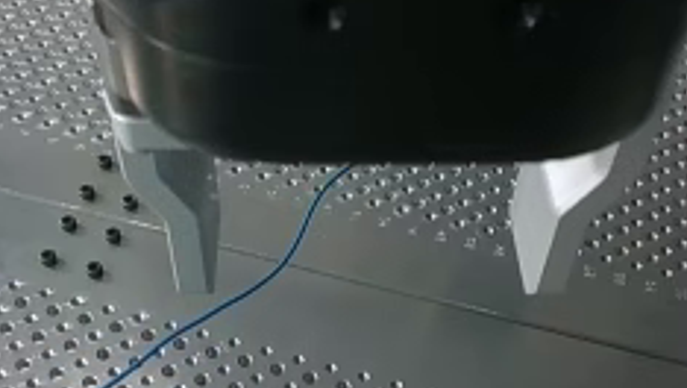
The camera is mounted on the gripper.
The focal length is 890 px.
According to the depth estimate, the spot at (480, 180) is 25.5 inches from the camera.
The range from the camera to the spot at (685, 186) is 26.3 inches.
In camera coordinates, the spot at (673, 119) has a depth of 28.4 inches.
